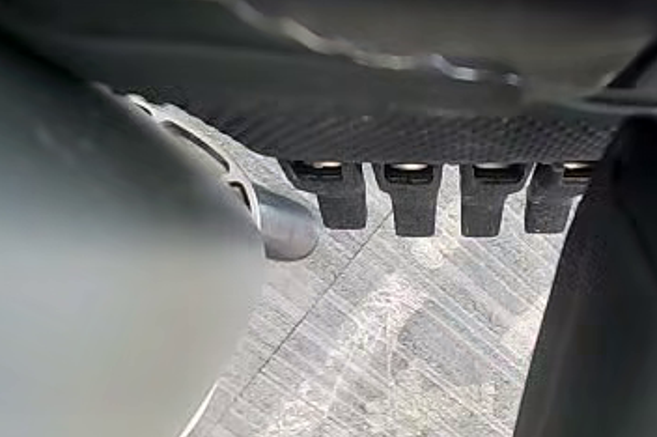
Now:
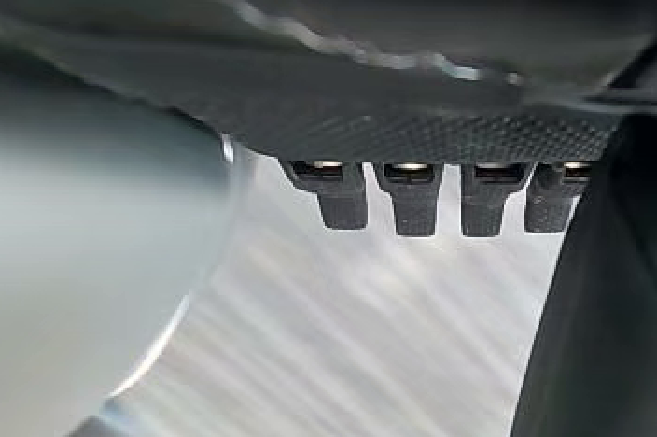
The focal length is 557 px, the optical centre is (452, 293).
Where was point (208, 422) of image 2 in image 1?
out of view
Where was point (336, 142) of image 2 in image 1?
on the gripper
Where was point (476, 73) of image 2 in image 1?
on the gripper
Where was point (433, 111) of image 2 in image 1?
on the gripper
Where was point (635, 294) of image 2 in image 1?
on the gripper
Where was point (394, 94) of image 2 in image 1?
on the gripper
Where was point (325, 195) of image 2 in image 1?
on the gripper
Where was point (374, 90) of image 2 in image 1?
on the gripper
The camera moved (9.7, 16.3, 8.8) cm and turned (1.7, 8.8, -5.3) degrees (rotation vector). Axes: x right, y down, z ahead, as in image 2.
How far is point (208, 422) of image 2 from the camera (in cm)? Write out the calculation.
In image 1: out of view, so can't triangulate
Depth by eye ≈ 58.9 cm
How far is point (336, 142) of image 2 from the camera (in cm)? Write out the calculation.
In image 1: it moves with the camera, so can't triangulate
Depth by eye ≈ 8.1 cm
